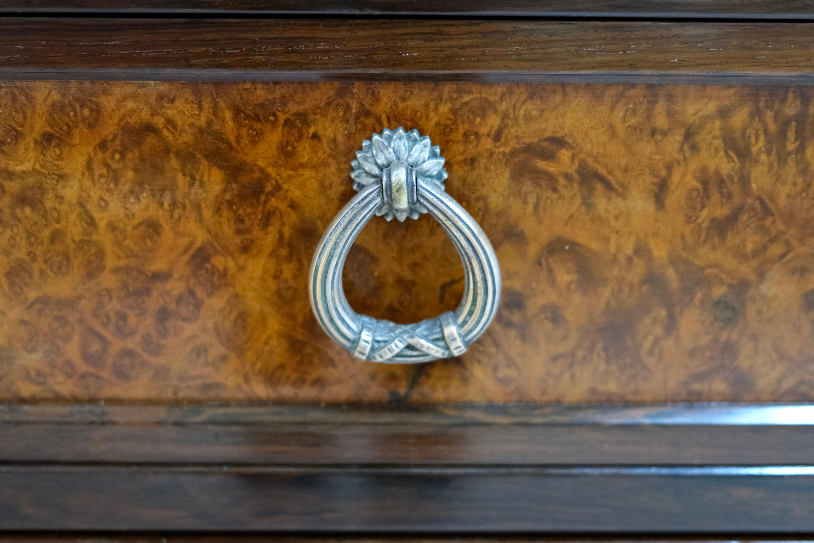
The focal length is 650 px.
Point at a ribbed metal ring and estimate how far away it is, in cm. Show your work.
Location: (403, 206)
Edge pixels: (398, 129), (409, 362)
Apparent size = sqrt((409 - 398)^2 + (362 - 129)^2) = 233 px
True size ≈ 6.5 cm
Distance from the camera = focal length * true size / apparent size = 650 * 6.5 / 233 = 18.1 cm
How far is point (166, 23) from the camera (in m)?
0.17
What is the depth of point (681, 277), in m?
0.20
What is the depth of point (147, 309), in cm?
20.4
